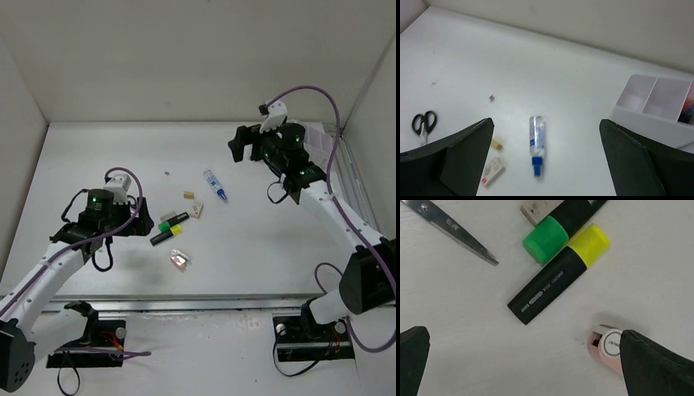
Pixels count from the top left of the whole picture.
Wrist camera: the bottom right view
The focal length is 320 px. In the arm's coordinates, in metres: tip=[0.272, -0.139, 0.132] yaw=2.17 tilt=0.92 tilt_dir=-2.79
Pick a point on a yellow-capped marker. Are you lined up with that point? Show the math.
Yellow-capped marker: pixel (557, 277)
Where the gripper would land if it went straight down: (483, 319)
Error right in the picture ≈ 0.059 m
Error up in the picture ≈ 0.035 m
Picture right, in the arm's axes = (cos(yaw), sin(yaw)) = (cos(2.17), sin(2.17)) = (-0.564, 0.826)
Picture up, in the arm's axes = (-sin(yaw), cos(yaw)) = (-0.826, -0.564)
Move = error right × picture right + error up × picture up = 0.059 × (-0.564, 0.826) + 0.035 × (-0.826, -0.564) = (-0.062, 0.029) m
Goal = tip + move = (0.272, -0.139) + (-0.062, 0.029) = (0.210, -0.110) m
Length of the move = √((-0.062)² + 0.029²) = 0.068 m
Lined up (within 0.02 m)? 0.068 ≥ 0.02, so no
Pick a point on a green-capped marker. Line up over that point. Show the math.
Green-capped marker: pixel (574, 216)
Where the gripper would land if it went straight down: (483, 319)
Error right in the picture ≈ 0.073 m
Error up in the picture ≈ 0.086 m
Picture right, in the arm's axes = (cos(yaw), sin(yaw)) = (cos(2.17), sin(2.17)) = (-0.564, 0.826)
Picture up, in the arm's axes = (-sin(yaw), cos(yaw)) = (-0.826, -0.564)
Move = error right × picture right + error up × picture up = 0.073 × (-0.564, 0.826) + 0.086 × (-0.826, -0.564) = (-0.112, 0.012) m
Goal = tip + move = (0.272, -0.139) + (-0.112, 0.012) = (0.160, -0.127) m
Length of the move = √((-0.112)² + 0.012²) = 0.113 m
Lined up before moving (within 0.02 m)? 0.113 ≥ 0.02, so no
